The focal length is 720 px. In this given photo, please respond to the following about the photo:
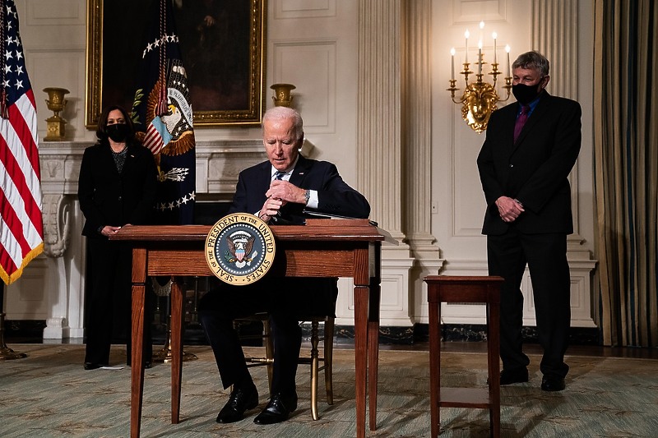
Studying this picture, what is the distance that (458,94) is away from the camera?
6590 millimetres

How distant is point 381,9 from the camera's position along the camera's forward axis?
258 inches

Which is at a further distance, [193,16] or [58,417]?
[193,16]

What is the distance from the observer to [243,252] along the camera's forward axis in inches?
99.3

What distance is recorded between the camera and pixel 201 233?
257 centimetres

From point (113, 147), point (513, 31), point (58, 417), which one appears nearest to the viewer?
point (58, 417)

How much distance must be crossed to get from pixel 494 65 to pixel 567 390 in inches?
134

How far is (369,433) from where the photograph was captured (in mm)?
2803

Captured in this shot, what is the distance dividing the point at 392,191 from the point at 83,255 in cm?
295

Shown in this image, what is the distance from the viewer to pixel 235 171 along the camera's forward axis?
6.45 m

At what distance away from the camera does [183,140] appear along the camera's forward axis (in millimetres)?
5332

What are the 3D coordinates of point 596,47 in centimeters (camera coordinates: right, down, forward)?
(232, -149, 626)

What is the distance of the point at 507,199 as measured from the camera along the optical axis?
398 cm

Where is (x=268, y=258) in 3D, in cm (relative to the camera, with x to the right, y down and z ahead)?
(-21, 14, 249)

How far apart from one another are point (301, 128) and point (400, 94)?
3.50 metres

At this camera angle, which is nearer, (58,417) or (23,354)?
(58,417)

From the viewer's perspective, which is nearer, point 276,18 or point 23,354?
point 23,354

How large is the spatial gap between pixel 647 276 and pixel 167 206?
13.2ft

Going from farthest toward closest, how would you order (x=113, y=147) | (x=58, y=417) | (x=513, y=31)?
(x=513, y=31)
(x=113, y=147)
(x=58, y=417)

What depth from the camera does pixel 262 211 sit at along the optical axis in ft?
9.22

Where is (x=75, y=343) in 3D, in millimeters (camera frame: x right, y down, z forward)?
(-2154, 1054, 6141)

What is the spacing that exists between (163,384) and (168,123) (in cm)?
212

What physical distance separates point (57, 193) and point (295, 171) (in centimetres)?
415
